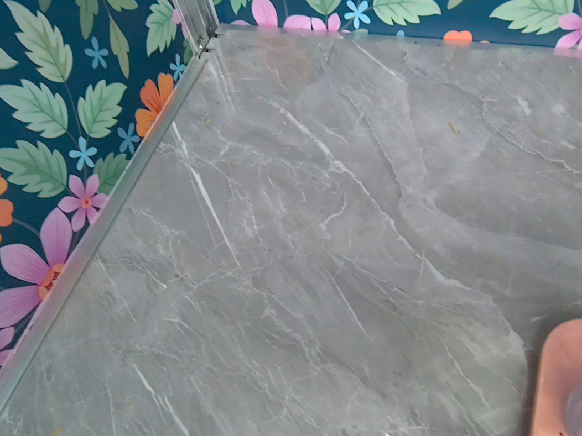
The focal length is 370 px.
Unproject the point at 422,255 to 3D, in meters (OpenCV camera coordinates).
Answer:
(0.112, 0.031, 0.310)

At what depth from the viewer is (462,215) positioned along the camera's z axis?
0.323 meters

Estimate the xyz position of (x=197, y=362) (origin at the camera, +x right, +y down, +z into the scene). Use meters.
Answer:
(-0.075, 0.111, 0.294)

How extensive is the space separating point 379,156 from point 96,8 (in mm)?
339

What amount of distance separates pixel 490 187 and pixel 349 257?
5.67 inches

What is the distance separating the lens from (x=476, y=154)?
0.356m

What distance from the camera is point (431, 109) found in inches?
15.58

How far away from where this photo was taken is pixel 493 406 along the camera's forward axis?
9.39 inches

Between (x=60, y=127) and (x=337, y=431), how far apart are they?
0.393 metres

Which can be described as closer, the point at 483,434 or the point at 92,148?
the point at 483,434

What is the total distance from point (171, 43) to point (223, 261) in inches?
13.93

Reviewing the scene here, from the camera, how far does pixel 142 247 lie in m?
0.364

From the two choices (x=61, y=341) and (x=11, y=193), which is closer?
(x=61, y=341)

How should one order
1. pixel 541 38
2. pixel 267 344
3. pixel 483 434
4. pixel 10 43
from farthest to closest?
pixel 541 38 → pixel 10 43 → pixel 267 344 → pixel 483 434

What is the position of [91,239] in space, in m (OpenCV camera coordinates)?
(-0.206, 0.023, 0.399)

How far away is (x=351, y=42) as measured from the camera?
0.475 meters

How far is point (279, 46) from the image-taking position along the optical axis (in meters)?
0.495

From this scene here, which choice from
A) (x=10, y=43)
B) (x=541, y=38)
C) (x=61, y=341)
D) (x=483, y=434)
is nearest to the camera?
(x=483, y=434)

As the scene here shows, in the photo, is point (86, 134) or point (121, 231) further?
point (86, 134)

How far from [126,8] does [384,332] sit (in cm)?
45.4

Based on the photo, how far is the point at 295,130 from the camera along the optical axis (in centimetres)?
41.4

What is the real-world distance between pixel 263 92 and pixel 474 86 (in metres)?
0.233

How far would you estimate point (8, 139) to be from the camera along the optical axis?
36.9cm
